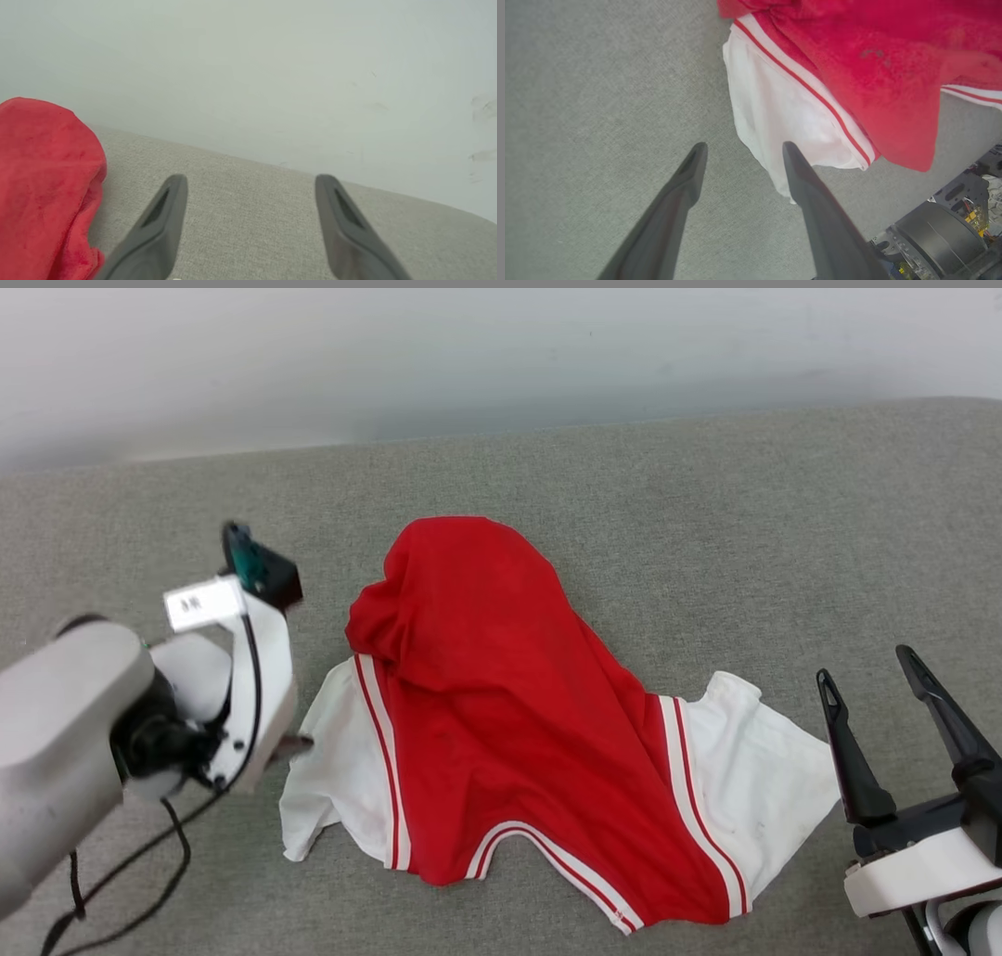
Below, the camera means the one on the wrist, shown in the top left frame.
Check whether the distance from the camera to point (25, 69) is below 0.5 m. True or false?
False
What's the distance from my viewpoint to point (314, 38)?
0.566 m
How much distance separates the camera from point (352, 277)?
0.075 m
